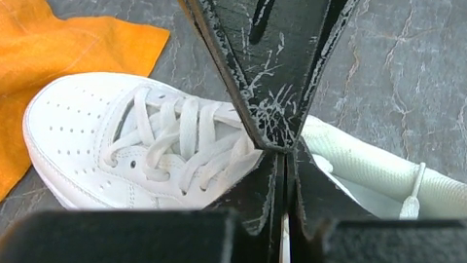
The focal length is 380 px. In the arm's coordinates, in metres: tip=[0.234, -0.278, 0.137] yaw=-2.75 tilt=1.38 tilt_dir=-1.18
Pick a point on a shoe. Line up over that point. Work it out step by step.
Shoe: at (116, 141)
Where the gripper would land: (287, 144)
Offset right in the image ≈ -0.093 m
Offset up in the image ≈ 0.022 m
Image right, in the arm's axes = (cos(yaw), sin(yaw)) = (cos(-2.75), sin(-2.75)) = (-0.924, -0.382)
Image up, in the arm's axes = (-sin(yaw), cos(yaw)) = (0.382, -0.924)
Move = offset right × image right + offset up × image up = -0.093 × (-0.924, -0.382) + 0.022 × (0.382, -0.924) = (0.094, 0.015) m
New position = tip + move = (0.234, -0.278) + (0.094, 0.015) = (0.328, -0.263) m
Length of the move = √(0.094² + 0.015²) = 0.095 m
Lined up before the move (within 0.02 m)? 0.095 ≥ 0.02, so no
